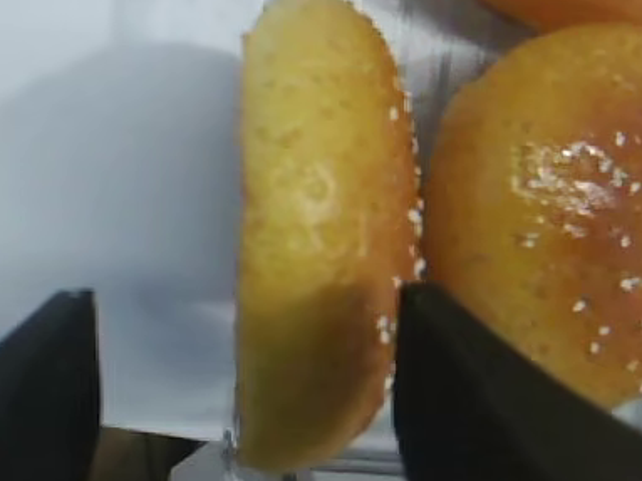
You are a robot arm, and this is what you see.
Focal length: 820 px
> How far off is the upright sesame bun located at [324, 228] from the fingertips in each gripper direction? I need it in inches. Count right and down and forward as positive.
+0.5, -0.7, +0.5
